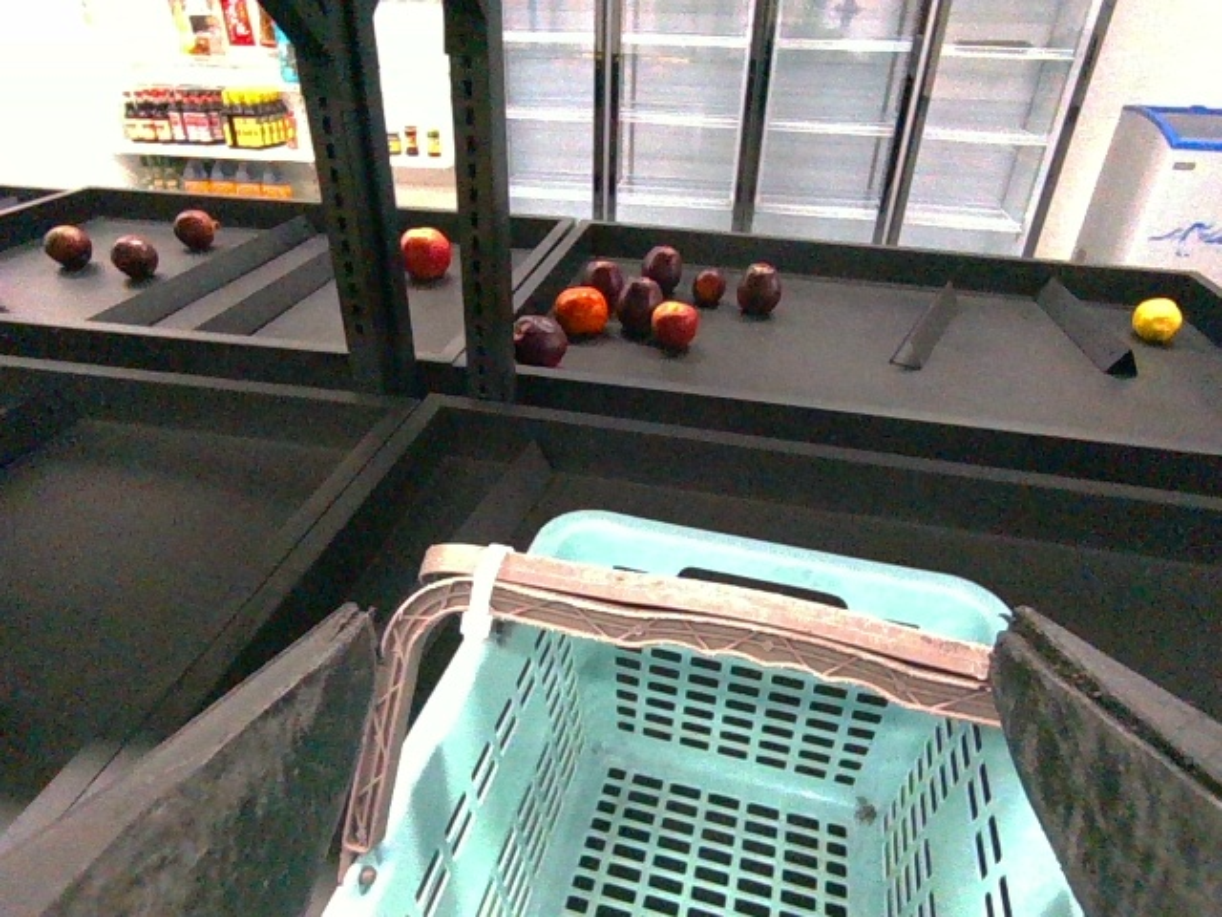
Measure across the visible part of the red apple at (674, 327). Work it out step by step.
Real size ≈ 7.5 cm
Opposite edges: (674, 302), (674, 350)
Size in pixels = 350 - 302 = 48 px
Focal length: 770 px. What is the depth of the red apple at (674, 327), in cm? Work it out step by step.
Distance = focal length × real size / size in pixels = 770 × 7.5 / 48 = 120.3 cm
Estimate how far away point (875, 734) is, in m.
0.503
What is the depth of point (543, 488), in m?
0.857
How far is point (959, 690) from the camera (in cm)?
26.1
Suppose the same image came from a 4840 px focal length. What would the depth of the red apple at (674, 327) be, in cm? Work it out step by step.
Distance = focal length × real size / size in pixels = 4840 × 7.5 / 48 = 756.2 cm
